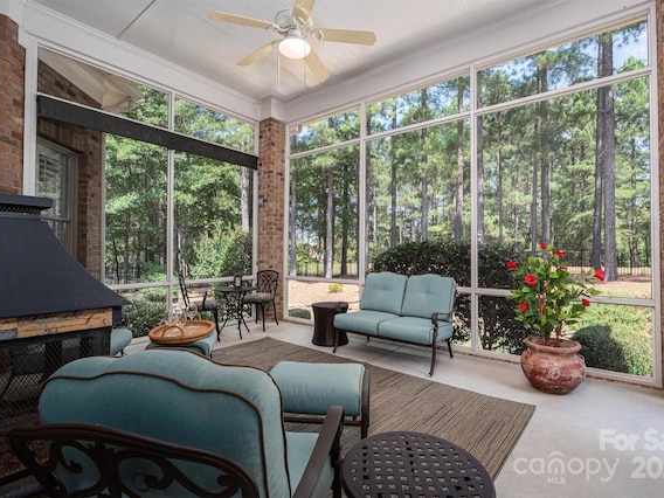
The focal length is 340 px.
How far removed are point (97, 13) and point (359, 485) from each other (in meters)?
4.99

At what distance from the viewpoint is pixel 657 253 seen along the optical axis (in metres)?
2.97

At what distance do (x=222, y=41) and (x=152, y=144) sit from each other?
1596 millimetres

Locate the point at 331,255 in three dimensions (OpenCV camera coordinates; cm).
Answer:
(0, 10, 539)

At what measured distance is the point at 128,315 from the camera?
439cm

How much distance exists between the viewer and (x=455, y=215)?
13.7 ft

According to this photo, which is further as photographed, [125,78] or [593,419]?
[125,78]

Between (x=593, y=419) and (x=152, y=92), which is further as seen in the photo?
(x=152, y=92)

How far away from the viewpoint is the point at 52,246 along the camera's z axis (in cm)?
212

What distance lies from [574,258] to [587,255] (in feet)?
0.37

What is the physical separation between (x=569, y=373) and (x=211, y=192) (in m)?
5.00

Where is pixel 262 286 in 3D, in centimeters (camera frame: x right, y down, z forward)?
(-118, 65, 591)

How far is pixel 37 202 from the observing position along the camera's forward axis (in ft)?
6.98

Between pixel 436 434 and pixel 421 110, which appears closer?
pixel 436 434

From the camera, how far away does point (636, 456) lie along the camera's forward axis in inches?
78.2

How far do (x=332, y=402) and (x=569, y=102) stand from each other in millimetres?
3710

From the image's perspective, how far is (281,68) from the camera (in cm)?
483

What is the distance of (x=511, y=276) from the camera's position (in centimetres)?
374

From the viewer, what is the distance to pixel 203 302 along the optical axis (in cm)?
494

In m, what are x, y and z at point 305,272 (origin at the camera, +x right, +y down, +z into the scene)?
(-0.42, 0.40, 5.69)

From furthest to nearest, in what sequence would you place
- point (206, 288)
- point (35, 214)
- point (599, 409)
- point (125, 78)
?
point (206, 288) > point (125, 78) > point (599, 409) > point (35, 214)

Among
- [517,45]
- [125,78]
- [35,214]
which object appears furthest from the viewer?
[125,78]

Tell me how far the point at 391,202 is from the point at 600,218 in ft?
7.76
